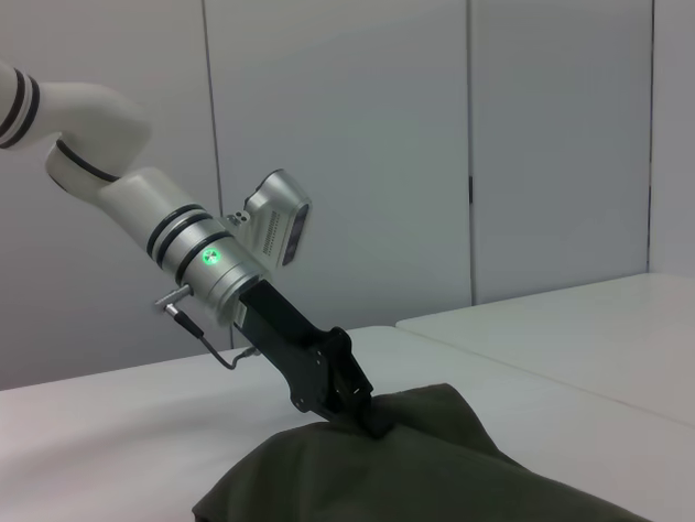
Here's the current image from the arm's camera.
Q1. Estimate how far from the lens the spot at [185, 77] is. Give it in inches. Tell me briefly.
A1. The depth of the spot at [185, 77] is 39.4 in.

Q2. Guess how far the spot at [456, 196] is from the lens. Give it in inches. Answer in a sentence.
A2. The estimated depth of the spot at [456, 196] from the camera is 42.0 in.

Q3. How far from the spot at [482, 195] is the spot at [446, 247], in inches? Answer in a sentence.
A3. The vector from the spot at [446, 247] to the spot at [482, 195] has a length of 4.0 in.

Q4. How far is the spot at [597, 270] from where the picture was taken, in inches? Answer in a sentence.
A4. The picture puts the spot at [597, 270] at a depth of 47.7 in.

